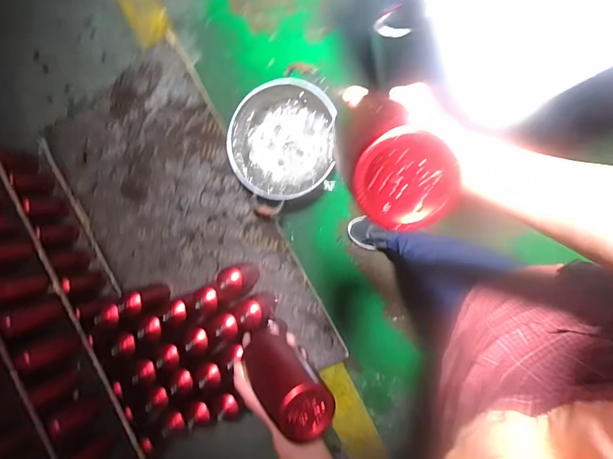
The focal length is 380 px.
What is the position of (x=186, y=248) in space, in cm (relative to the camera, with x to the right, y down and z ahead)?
(-39.1, 6.4, 122.4)

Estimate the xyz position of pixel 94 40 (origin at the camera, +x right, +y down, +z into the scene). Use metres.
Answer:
(-0.755, -0.675, 1.338)

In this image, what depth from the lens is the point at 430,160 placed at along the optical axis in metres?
0.25

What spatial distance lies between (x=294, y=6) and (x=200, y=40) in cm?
34.2

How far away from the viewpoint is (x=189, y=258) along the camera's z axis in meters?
1.23

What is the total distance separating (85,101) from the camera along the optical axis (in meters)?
1.28

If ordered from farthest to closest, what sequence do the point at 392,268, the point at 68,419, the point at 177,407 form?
the point at 392,268 > the point at 177,407 > the point at 68,419

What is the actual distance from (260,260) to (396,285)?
448 mm

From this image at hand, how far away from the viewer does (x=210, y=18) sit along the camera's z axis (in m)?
1.30

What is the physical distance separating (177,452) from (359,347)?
2.061 feet

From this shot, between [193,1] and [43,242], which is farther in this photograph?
[193,1]

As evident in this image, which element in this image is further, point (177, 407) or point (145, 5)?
point (145, 5)

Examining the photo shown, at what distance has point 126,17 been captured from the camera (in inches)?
52.95

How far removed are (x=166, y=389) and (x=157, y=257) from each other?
41.5 cm

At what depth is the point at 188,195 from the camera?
122.3 cm

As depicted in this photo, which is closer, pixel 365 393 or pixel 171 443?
pixel 171 443

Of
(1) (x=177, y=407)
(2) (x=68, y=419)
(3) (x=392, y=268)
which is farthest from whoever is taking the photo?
(3) (x=392, y=268)

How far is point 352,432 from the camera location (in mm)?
1235

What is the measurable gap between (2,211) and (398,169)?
1168 mm

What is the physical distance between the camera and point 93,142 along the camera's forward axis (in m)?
1.25

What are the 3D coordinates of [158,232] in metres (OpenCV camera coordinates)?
(-0.486, 0.009, 1.234)

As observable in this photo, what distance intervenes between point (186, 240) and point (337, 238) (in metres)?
0.49

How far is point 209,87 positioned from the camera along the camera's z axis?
53.13 inches
